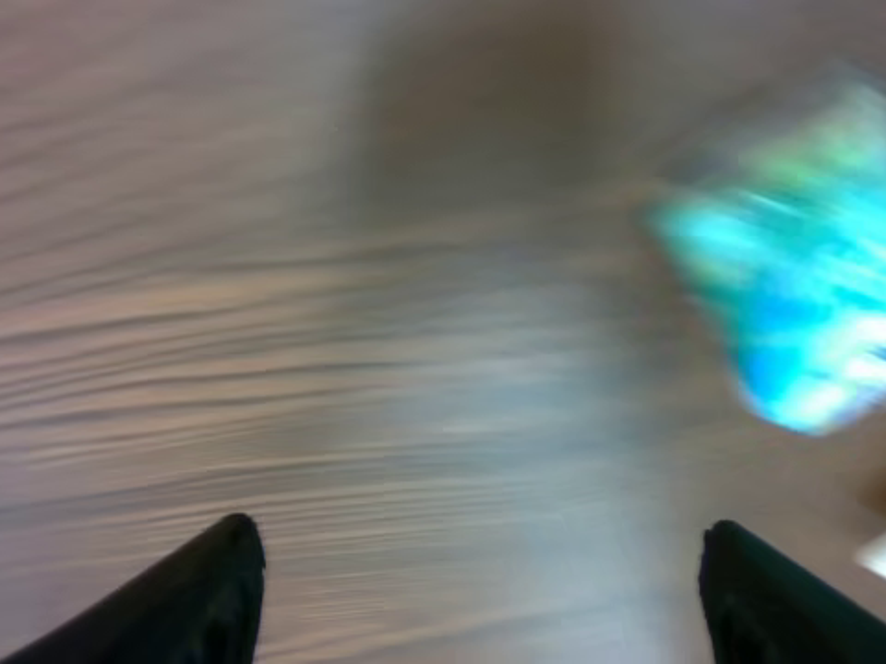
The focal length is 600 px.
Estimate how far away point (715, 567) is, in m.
0.089
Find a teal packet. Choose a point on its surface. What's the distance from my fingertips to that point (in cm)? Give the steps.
Where the fingertips would meet: pixel (495, 549), depth ≈ 9.5 cm
Teal packet: pixel (811, 248), depth ≈ 13.7 cm
Ahead = object depth − fingertip depth = 13.7 − 9.5 = 4.2 cm
Right of the fingertips ≈ 7.2 cm
Down from the fingertips ≈ -5.4 cm
Distance = √(ahead² + right² + down²) = √(4.2² + 7.2² + (-5.4)²) = 9.9 cm
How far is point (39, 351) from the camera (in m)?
0.180
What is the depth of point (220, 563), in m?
0.079
